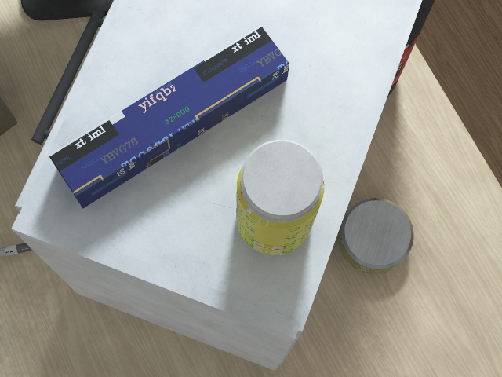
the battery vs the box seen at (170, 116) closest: the box
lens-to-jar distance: 588 millimetres
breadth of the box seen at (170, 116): 51 millimetres
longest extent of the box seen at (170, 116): 204 millimetres
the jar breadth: 61 millimetres
